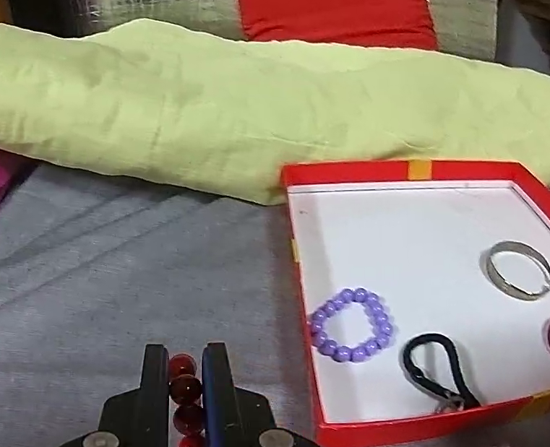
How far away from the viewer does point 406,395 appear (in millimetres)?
240

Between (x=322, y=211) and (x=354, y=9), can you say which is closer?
(x=322, y=211)

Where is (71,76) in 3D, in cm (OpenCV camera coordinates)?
(-18.0, -13.9, 35.9)

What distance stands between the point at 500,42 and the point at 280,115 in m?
0.886

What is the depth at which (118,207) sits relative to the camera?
404 mm

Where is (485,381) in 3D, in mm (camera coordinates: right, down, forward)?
(136, 94, 242)

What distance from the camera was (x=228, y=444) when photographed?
0.256 feet

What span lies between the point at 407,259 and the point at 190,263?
0.564ft

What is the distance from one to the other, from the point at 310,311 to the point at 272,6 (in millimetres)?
735

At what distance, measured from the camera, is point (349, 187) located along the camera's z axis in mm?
423

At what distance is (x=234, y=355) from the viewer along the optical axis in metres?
0.268

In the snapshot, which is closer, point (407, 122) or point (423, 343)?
point (423, 343)

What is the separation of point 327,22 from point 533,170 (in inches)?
21.49

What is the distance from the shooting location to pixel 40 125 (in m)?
0.348

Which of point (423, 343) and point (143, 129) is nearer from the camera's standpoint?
point (423, 343)

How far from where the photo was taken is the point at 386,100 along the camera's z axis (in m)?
0.440

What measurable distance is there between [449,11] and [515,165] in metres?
0.646

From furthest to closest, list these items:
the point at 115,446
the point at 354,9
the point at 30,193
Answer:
the point at 354,9 > the point at 30,193 > the point at 115,446

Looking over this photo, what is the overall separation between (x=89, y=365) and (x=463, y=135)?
1.398 feet

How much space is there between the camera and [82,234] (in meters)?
0.367

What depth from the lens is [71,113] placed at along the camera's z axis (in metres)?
0.351

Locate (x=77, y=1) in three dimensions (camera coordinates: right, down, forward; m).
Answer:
(-0.415, -0.509, 0.834)

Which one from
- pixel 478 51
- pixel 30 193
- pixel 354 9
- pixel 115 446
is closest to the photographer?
pixel 115 446
